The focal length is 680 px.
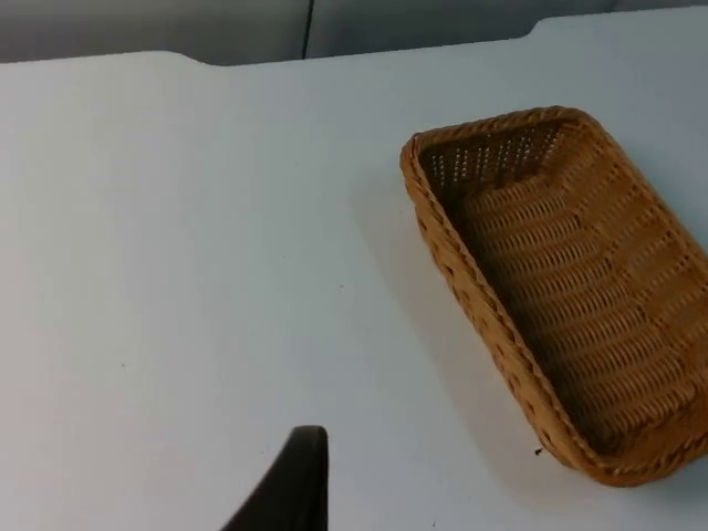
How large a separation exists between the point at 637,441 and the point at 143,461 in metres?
0.332

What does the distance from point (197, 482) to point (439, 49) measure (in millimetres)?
507

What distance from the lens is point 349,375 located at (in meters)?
0.483

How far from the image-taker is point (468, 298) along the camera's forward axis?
0.503 metres

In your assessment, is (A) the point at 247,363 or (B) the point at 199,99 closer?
(A) the point at 247,363

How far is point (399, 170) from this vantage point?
0.608 meters

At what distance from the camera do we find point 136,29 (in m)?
0.662

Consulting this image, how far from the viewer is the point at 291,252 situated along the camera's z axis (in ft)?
1.759

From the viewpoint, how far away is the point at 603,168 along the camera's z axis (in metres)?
0.577

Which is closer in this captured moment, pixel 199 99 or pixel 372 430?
pixel 372 430

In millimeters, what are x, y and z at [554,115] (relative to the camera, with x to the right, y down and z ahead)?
(167, -138, 579)

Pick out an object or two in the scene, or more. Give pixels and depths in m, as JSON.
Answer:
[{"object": "basket", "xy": [554, 276], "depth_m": 0.556}]

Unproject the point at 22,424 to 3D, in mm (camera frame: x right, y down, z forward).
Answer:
(-208, 91, 425)

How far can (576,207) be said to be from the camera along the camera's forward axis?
59.9 cm

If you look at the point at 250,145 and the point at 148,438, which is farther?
the point at 250,145

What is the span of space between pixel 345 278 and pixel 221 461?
0.170m

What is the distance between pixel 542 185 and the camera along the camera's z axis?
24.09 inches

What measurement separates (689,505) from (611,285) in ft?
0.575
